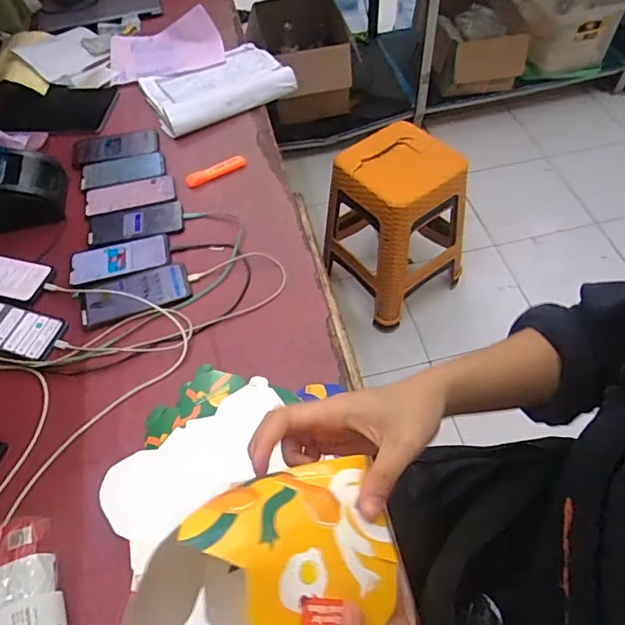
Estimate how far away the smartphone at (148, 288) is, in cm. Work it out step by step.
Opposite edges: (80, 313), (188, 280)
True size across the line of sight ≈ 17.7 cm
Size in the image = sqrt((188 - 80)^2 + (313 - 280)^2) = 113 px
Focal length ≈ 500 px
Distance = focal length * true size / size in the image = 500 * 17.7 / 113 = 78.3 cm
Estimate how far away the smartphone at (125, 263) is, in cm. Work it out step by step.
Opposite edges: (70, 271), (169, 249)
True size across the line of sight ≈ 17.1 cm
Size in the image = sqrt((169 - 70)^2 + (271 - 249)^2) = 101 px
Distance = focal length * true size / size in the image = 500 * 17.1 / 101 = 84.7 cm
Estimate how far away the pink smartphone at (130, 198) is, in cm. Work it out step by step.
Opposite edges: (85, 205), (175, 186)
True size across the line of sight ≈ 17.3 cm
Size in the image = sqrt((175 - 85)^2 + (205 - 186)^2) = 92 px
Distance = focal length * true size / size in the image = 500 * 17.3 / 92 = 94.0 cm
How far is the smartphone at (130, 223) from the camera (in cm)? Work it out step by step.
Opposite edges: (88, 232), (183, 215)
True size across the line of sight ≈ 17.3 cm
Size in the image = sqrt((183 - 88)^2 + (232 - 215)^2) = 97 px
Distance = focal length * true size / size in the image = 500 * 17.3 / 97 = 89.2 cm
